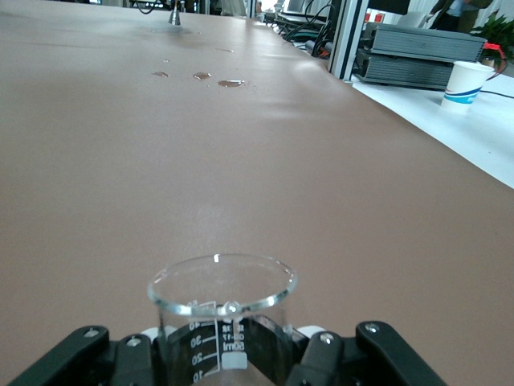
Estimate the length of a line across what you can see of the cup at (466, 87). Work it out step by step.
Physical size ≈ 5.8 cm
Endpoints: (448, 81), (478, 91)
Size in the image = √((478 - 448)² + (91 - 81)²) = 32 px
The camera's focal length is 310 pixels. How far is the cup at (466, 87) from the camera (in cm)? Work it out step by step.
Depth = focal length × physical size / size in the image = 310 × 5.8 / 32 = 56.2 cm
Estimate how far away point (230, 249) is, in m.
0.230
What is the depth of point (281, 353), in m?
0.110
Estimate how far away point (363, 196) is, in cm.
30.7
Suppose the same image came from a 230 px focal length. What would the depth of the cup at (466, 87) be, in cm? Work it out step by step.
Depth = focal length × physical size / size in the image = 230 × 5.8 / 32 = 41.7 cm
